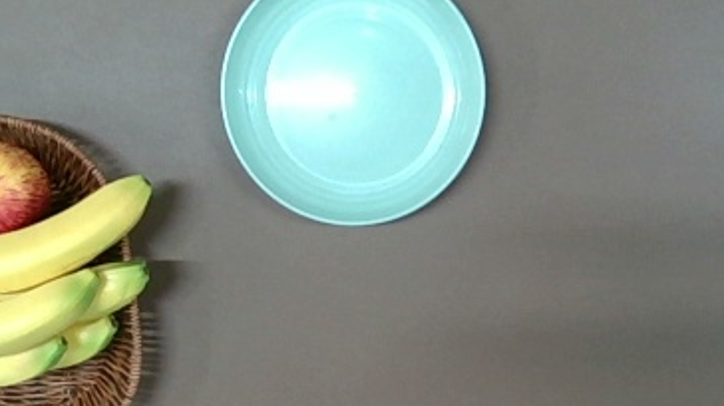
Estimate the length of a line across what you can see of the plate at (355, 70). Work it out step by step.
Real size ≈ 19.7 cm
Edge pixels: (221, 90), (484, 90)
Size in the image = 484 - 221 = 263 px
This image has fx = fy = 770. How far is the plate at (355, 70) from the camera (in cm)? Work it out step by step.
Distance from the camera = focal length * real size / size in the image = 770 * 19.7 / 263 = 57.7 cm
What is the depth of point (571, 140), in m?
0.602
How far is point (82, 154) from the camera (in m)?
0.577
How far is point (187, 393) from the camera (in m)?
0.637
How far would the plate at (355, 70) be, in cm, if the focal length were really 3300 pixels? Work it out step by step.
Distance from the camera = focal length * real size / size in the image = 3300 * 19.7 / 263 = 247.2 cm
